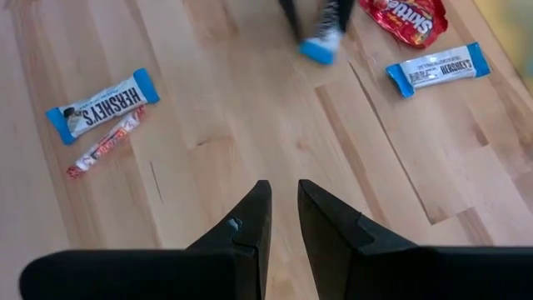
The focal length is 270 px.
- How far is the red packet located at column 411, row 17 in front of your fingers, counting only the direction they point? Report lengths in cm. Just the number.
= 19.9
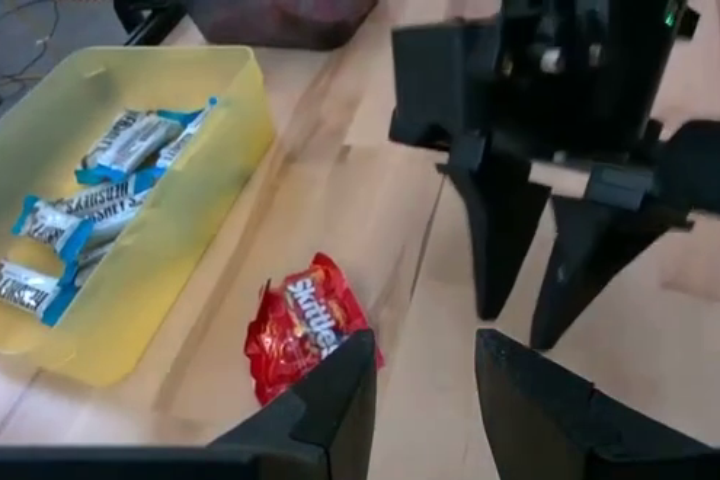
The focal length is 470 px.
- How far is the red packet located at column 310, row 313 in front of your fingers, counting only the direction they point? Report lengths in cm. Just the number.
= 15.0
